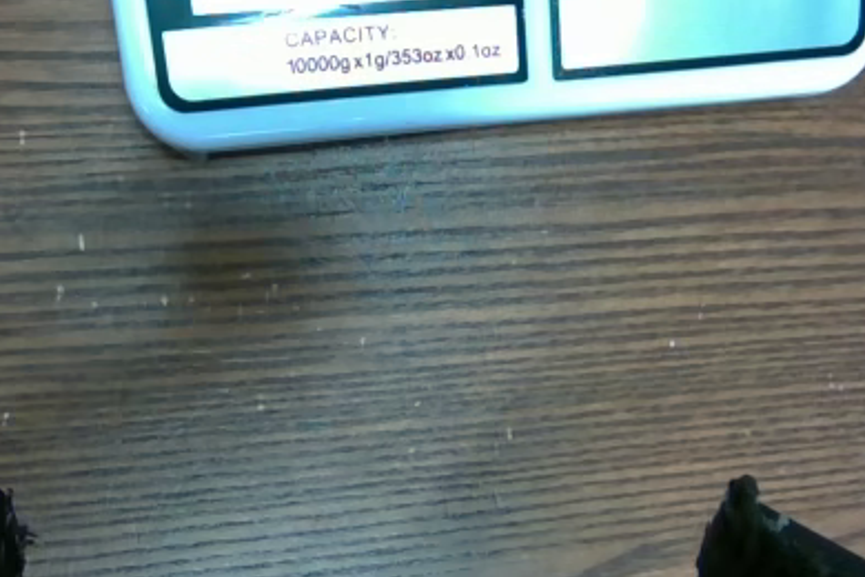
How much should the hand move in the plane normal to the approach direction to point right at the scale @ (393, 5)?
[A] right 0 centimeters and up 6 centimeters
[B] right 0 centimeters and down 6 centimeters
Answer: [A] right 0 centimeters and up 6 centimeters
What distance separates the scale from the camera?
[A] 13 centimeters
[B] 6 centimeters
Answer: [A] 13 centimeters
